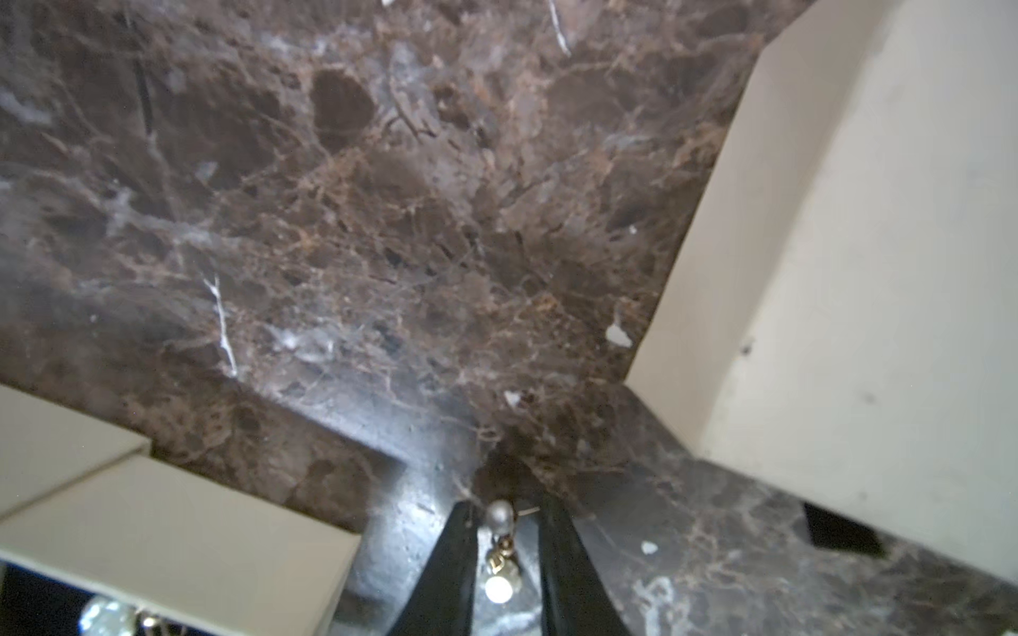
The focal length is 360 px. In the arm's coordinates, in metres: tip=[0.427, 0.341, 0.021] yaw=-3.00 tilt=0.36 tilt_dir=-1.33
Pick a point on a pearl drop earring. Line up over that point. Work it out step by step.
Pearl drop earring: pixel (499, 518)
Where the gripper would land: (509, 519)
Gap right in the picture ≈ -0.003 m
Gap up in the picture ≈ 0.001 m
Picture right, in the arm's axes = (cos(yaw), sin(yaw)) = (cos(-3.00), sin(-3.00)) = (-0.990, -0.141)
Picture up, in the arm's axes = (-sin(yaw), cos(yaw)) = (0.141, -0.990)
Move = gap right * picture right + gap up * picture up = -0.003 * (-0.990, -0.141) + 0.001 * (0.141, -0.990) = (0.003, -0.001) m
Goal = tip + move = (0.427, 0.341) + (0.003, -0.001) = (0.430, 0.340) m
Length of the move = sqrt(0.003^2 + (-0.001)^2) = 0.003 m
Lined up before moving (within 0.02 m)? 0.003 < 0.02, so yes
